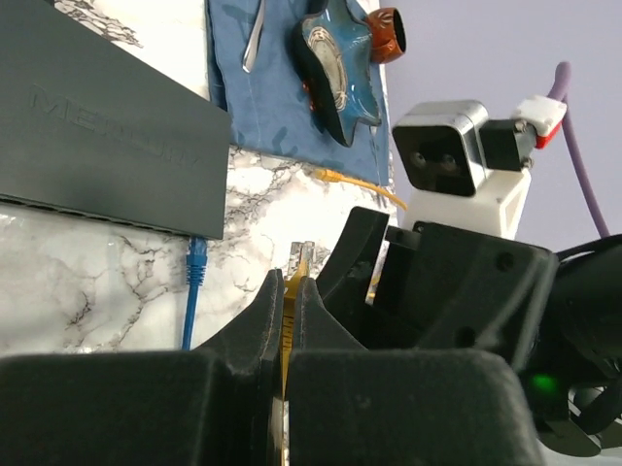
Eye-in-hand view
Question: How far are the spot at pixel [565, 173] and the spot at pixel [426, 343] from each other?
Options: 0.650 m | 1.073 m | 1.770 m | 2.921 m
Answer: 0.650 m

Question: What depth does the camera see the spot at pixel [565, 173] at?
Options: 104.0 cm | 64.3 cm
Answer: 64.3 cm

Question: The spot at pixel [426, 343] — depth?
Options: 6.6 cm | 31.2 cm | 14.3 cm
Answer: 14.3 cm

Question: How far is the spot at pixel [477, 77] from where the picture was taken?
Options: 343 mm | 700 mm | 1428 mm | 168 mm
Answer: 700 mm

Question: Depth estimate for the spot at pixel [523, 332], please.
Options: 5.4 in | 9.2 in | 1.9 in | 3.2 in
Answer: 5.4 in

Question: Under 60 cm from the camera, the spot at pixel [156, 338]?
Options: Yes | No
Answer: Yes

